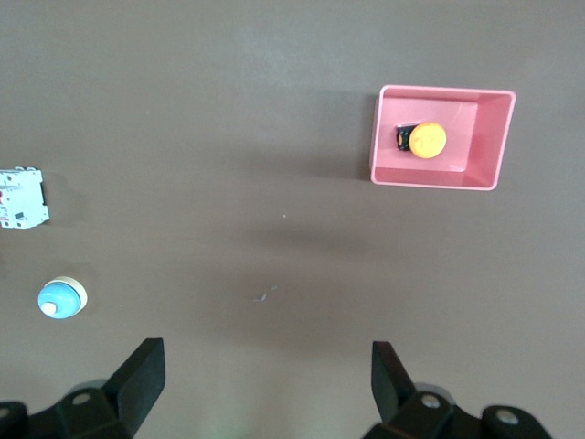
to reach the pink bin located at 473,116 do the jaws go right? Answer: yes
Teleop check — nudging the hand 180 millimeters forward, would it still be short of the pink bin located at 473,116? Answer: yes
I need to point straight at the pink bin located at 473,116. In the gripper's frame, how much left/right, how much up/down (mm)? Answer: 242 millimeters to the right, 159 millimeters up
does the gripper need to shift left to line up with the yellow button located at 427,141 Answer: no
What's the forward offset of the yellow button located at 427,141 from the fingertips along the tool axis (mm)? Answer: 232 millimeters
